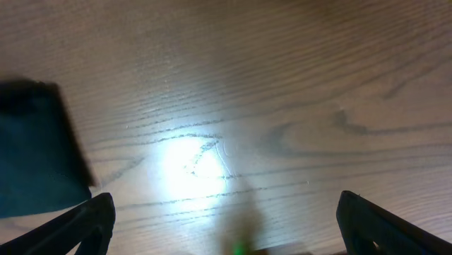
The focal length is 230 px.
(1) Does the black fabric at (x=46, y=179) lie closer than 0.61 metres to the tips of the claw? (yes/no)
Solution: yes
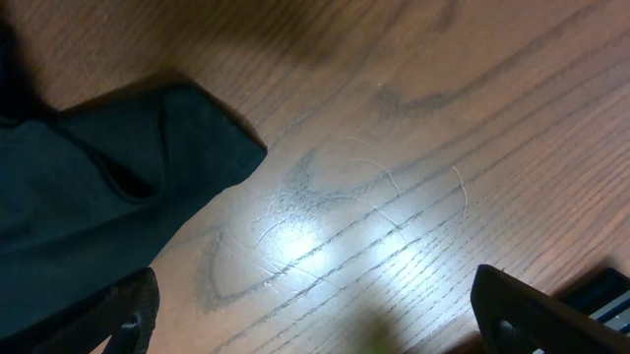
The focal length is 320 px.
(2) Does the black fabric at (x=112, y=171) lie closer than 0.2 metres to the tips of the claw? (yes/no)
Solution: yes
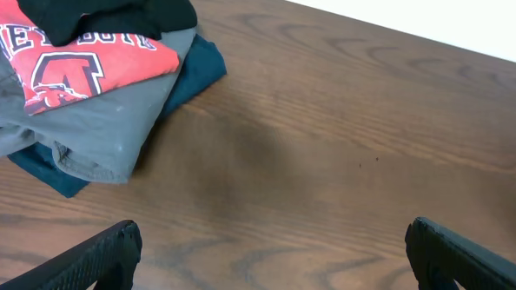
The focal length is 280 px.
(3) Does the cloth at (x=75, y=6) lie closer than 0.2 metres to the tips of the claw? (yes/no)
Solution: no
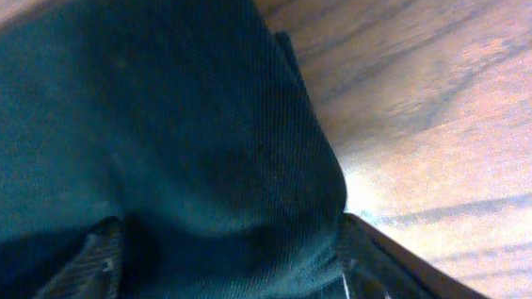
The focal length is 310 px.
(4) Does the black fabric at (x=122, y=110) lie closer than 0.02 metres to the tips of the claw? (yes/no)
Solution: no
